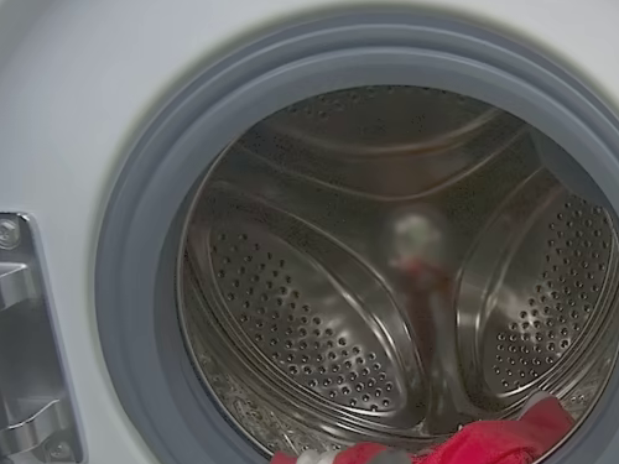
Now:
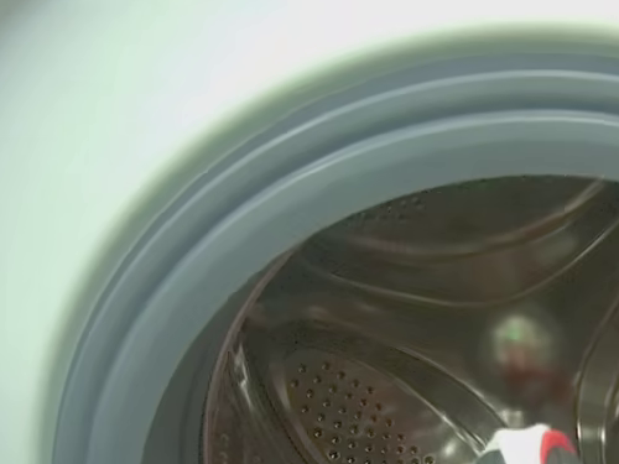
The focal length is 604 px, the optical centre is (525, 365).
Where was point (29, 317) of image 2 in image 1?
[110, 127]
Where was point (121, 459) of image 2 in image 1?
[156, 230]
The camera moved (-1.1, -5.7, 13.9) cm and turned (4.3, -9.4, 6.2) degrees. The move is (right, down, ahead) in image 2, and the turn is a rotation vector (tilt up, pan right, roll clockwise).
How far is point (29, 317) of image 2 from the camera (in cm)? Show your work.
Match in image 1: (110, 127)
Lens distortion: too large to triangulate
Depth by eye ~ 17.1 cm
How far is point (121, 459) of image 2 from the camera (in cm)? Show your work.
Match in image 1: (156, 230)
Lens distortion: too large to triangulate
Depth by eye ~ 18.7 cm
